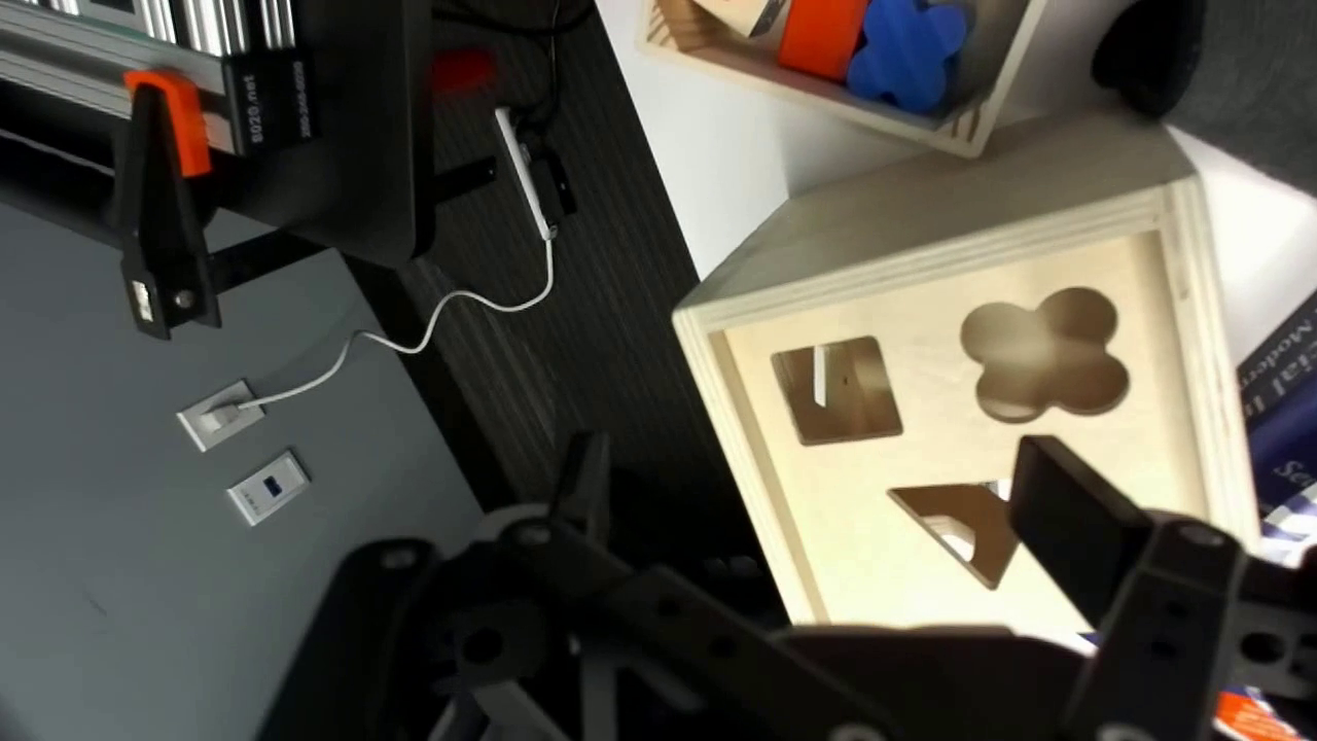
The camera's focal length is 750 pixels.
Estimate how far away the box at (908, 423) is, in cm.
20.3
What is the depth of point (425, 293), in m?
1.479
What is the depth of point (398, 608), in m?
0.096
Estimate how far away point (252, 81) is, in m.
0.291
